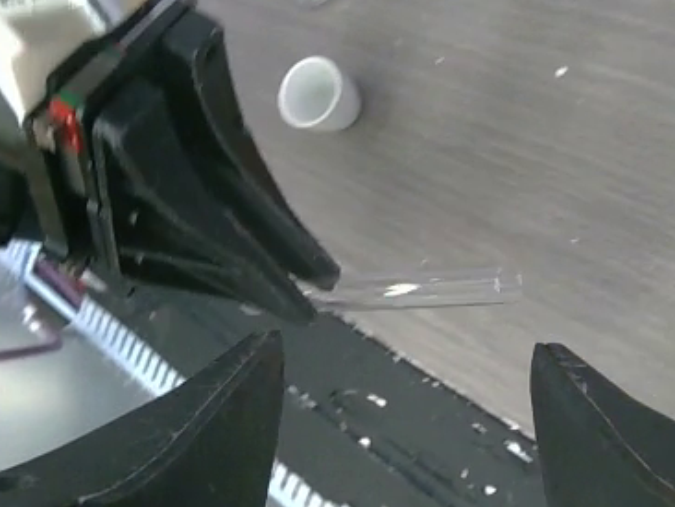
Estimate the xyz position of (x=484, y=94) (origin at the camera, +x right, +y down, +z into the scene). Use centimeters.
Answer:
(8.7, -9.4, 42.3)

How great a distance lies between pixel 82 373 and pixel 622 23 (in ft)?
1.59

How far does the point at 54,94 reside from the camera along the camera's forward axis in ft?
0.73

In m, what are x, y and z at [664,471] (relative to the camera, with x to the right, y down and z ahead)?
(0.035, 0.023, 0.073)

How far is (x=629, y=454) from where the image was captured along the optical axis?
0.262 ft

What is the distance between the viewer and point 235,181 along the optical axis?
0.28 meters

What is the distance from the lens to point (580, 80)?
0.39m

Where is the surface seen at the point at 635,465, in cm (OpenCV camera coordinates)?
(3.3, 2.3, 7.6)

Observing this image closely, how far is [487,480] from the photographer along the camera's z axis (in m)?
0.40

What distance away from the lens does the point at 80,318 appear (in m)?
0.62

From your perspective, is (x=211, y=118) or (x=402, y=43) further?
(x=402, y=43)

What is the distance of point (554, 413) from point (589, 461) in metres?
0.02

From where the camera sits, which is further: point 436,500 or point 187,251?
point 436,500

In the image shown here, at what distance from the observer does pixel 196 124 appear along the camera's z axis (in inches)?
10.24

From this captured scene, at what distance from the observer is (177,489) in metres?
0.09

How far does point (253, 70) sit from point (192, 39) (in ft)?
0.98

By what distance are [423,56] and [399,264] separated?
0.431ft

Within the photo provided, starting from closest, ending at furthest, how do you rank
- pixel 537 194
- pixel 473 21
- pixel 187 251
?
pixel 187 251 → pixel 537 194 → pixel 473 21

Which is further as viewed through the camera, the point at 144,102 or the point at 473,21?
the point at 473,21

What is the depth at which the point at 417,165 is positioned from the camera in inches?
17.55

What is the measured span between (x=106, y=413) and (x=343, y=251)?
0.26m

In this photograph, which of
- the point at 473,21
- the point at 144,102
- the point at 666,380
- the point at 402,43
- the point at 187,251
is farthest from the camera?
the point at 402,43

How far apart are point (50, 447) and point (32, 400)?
0.05m
